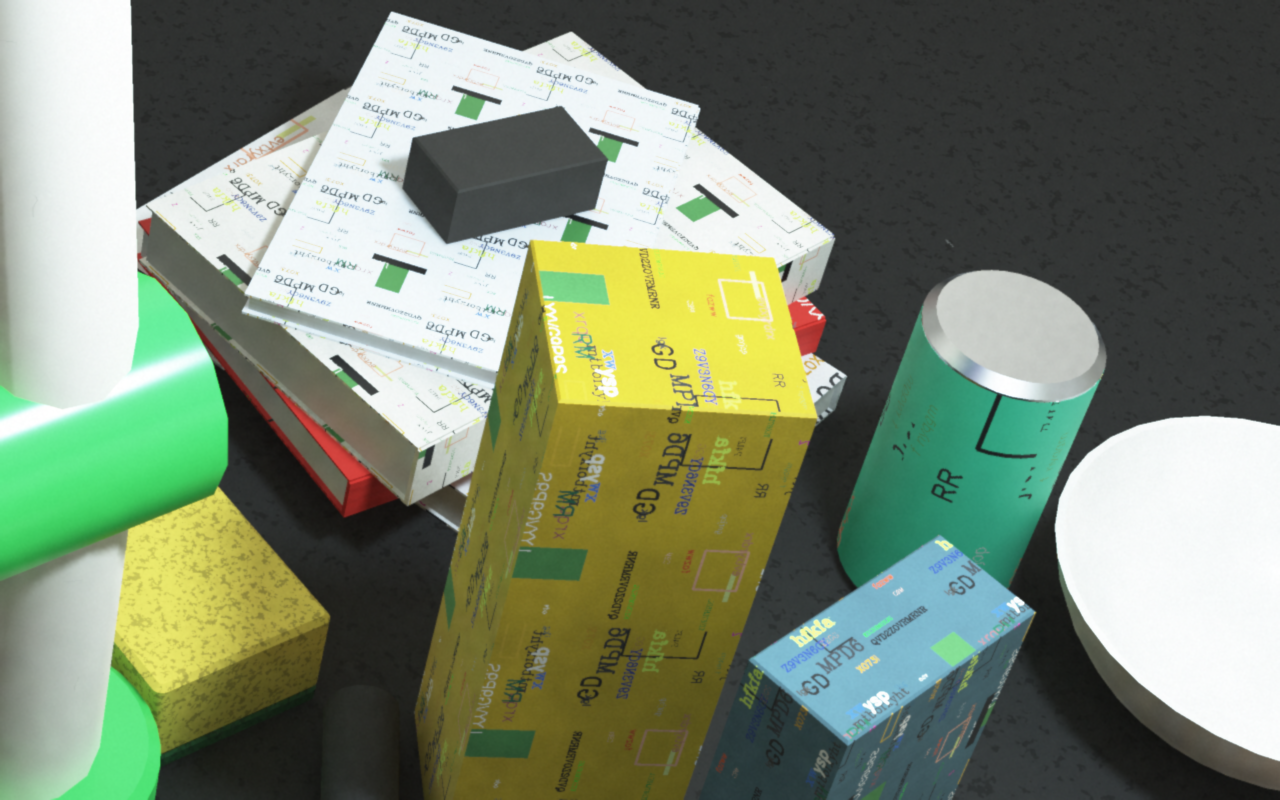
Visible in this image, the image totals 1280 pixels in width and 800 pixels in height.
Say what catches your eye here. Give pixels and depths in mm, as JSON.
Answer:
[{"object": "book", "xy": [387, 250], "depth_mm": 1001}]

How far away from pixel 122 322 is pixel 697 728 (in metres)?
0.231

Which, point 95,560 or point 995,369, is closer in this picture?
point 95,560

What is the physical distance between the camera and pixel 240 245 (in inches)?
39.40

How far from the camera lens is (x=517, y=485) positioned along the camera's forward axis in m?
0.802

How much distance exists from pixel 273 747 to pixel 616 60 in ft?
1.421

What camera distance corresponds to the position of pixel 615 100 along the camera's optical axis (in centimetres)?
109.7

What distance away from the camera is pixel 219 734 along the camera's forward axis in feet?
2.994

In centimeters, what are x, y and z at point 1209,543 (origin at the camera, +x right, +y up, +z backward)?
(21.7, -5.5, -107.0)

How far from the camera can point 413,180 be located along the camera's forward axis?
101.9 centimetres

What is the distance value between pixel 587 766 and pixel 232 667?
119 millimetres

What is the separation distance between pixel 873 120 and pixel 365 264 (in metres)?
0.338

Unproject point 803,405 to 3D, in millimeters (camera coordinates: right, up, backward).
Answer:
(45, -2, -777)

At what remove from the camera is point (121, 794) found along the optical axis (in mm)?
848

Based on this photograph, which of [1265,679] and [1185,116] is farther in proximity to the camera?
[1185,116]

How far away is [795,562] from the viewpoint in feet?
3.397

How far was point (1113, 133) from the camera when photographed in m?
1.287

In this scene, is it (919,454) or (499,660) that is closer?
(499,660)
